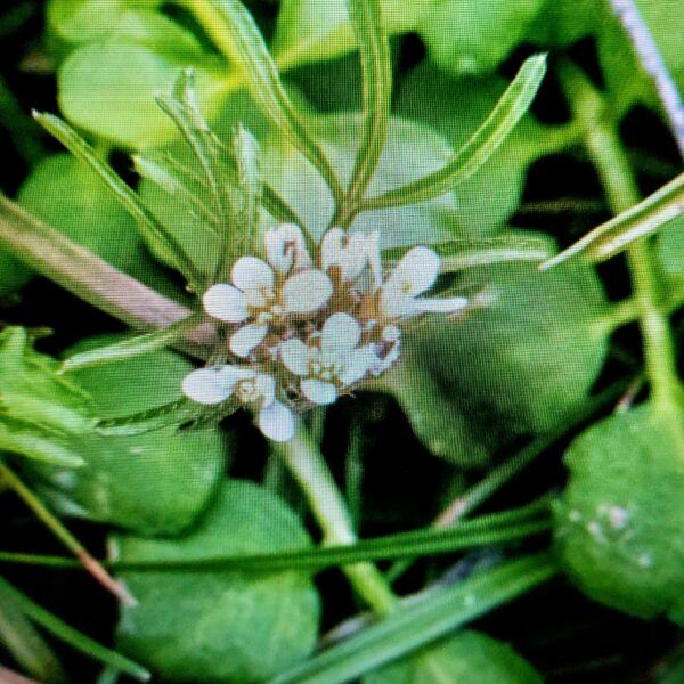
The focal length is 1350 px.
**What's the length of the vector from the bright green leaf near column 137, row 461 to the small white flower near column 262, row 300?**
approx. 0.010 m

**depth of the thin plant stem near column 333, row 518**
approx. 0.064 m

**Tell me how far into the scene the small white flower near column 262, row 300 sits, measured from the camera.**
approx. 0.055 m

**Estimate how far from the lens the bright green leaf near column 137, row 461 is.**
approx. 0.060 m

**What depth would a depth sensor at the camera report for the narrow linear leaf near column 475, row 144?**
approx. 0.055 m

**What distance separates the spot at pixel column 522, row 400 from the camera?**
approx. 0.061 m

